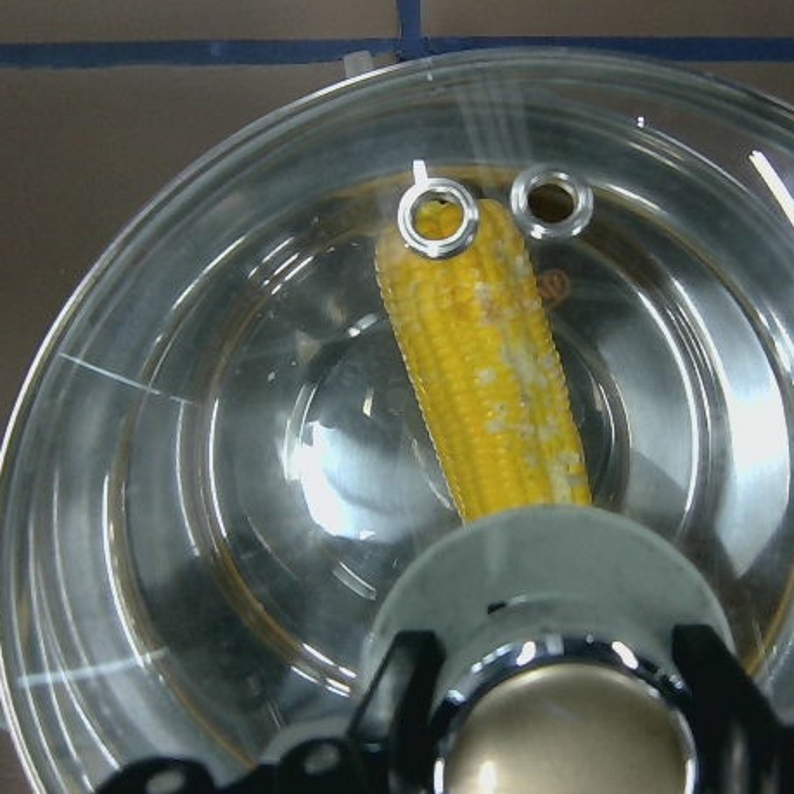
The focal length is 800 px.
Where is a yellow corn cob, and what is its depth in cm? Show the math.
Pixel: (471, 326)
Endpoints: (416, 390), (552, 346)
Size in pixels = √((552 - 416)² + (390 - 346)²) = 143 px
Actual size ≈ 4.8 cm
Distance from the camera = focal length × actual size / size in pixels = 800 × 4.8 / 143 = 26.9 cm
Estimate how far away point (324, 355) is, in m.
0.285
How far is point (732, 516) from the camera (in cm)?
28.2
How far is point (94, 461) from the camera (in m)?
0.213
